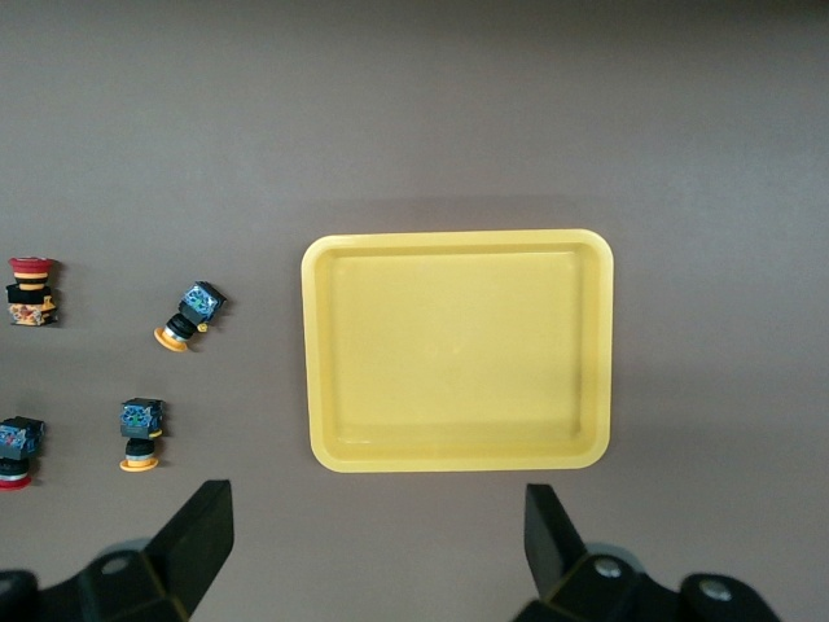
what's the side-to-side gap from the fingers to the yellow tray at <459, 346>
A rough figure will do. I need to move sideways to line up with the yellow tray at <459, 346>, and the move is 6cm to the right.
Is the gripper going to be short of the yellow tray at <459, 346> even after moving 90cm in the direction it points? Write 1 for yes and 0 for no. 0
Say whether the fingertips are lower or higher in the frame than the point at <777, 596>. In the frame, the fingertips appear higher than the point at <777, 596>.
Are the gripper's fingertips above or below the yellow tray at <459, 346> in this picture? The gripper's fingertips appear below the yellow tray at <459, 346> in the picture.
